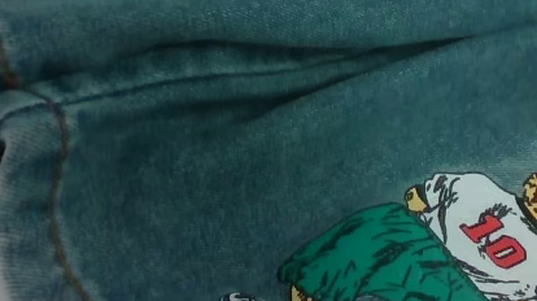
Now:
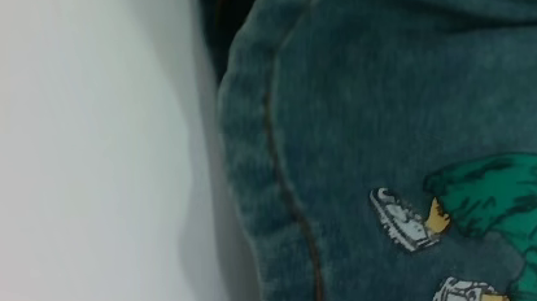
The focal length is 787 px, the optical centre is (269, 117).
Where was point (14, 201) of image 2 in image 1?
out of view
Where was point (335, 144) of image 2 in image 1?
[160, 277]
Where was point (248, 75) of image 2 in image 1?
[25, 241]
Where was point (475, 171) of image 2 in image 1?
[325, 247]
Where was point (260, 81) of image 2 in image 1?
[44, 243]
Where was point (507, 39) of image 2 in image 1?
[308, 105]
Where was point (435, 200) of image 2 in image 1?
[293, 288]
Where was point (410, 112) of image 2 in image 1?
[234, 212]
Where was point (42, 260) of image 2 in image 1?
out of view
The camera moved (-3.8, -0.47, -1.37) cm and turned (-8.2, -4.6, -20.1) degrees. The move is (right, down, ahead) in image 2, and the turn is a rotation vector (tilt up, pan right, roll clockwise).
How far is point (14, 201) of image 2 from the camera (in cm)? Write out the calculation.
Match in image 1: out of view, so can't triangulate
Depth ≈ 17.9 cm
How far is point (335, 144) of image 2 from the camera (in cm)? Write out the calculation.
Match in image 1: (160, 277)
Lens distortion: small
Without the rotation = (160, 277) rotated by (8.2, 4.6, 20.1) degrees = (196, 129)
Parallax in x = 196 − 335 = -139 px
Pixels from centre = 196 − 269 = -73 px
Depth = (focal length × move right − pixels from centre × move ahead) / parallax = (787 × (-3.8) − (-73) × (-1.37)) / (-139) = (-2990.6 − 100.01) / (-139) = -3090.61 / (-139) = 22.2 cm
